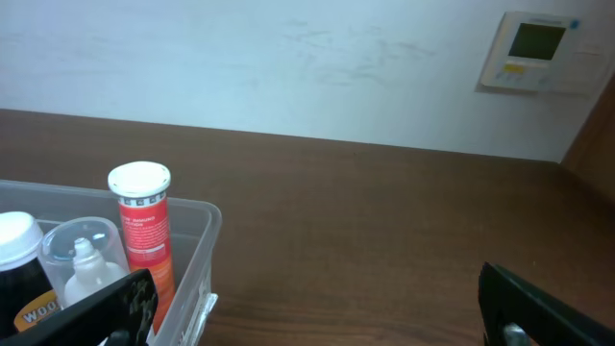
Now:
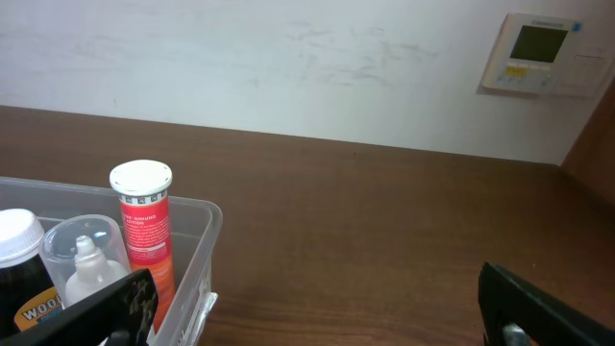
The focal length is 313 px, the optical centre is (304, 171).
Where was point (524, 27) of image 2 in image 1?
[522, 25]
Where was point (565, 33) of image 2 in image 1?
[563, 30]
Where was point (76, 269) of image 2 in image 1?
[75, 271]
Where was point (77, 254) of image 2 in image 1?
[75, 256]
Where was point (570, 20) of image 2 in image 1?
[568, 18]
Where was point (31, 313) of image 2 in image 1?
[31, 316]
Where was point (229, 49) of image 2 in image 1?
[227, 50]
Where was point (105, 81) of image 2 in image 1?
[103, 83]
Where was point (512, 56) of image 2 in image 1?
[511, 54]
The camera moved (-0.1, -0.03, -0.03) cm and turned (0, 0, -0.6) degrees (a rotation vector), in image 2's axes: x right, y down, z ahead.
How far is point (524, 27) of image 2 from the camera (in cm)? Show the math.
Match in image 1: (522, 25)
Lens distortion: small
Corrected for the turn = (522, 25) rotated by (0, 0, 0.6) degrees = (524, 27)
Parallax in x = 524 - 524 = 0 px, too small to triangulate
Depth ~ 51.8 cm
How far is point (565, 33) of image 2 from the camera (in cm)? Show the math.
Match in image 1: (563, 30)
Lens distortion: small
Corrected for the turn = (563, 30) rotated by (0, 0, 0.6) degrees = (564, 33)
Parallax in x = 564 - 565 = -1 px, too small to triangulate
Depth ~ 52.2 cm
